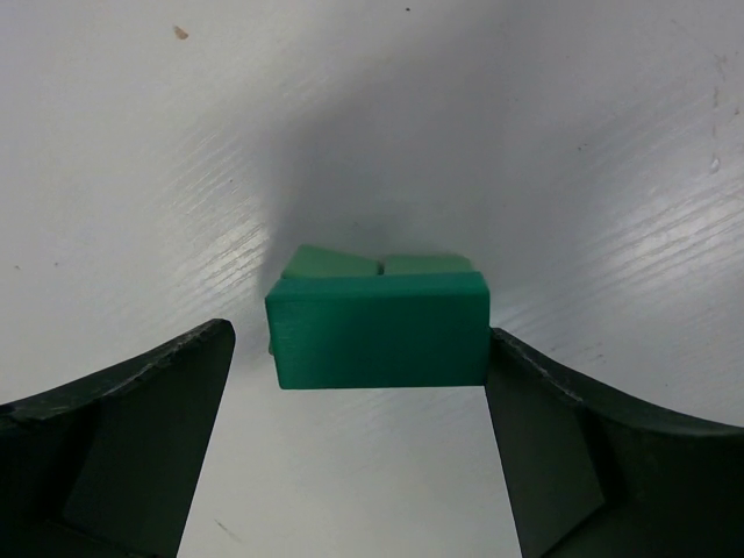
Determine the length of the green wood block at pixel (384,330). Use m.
Best guess, 0.057m.

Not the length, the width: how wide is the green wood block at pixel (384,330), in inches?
Probably around 1.2in.

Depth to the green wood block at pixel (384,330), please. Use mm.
Estimated at 120mm.

